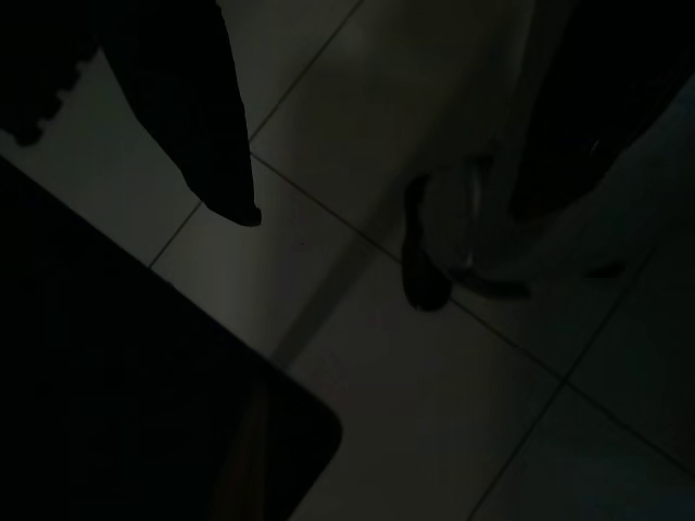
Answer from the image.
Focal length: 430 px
[request] From where this photo was taken, how far away is pixel [414, 170], in millimeters?
[reply] Close to 670 mm.
[request] If I'm looking through this camera, how far away is pixel [408, 366], in millimeters?
[reply] I'd estimate 645 mm.
[request] Say whether pixel [293, 198] is located less than 1700 mm from the camera that shot this.
[reply] Yes.
[request] Let me know the depth of pixel [179, 201]. Give it in millimeters.
[reply] Around 695 mm.
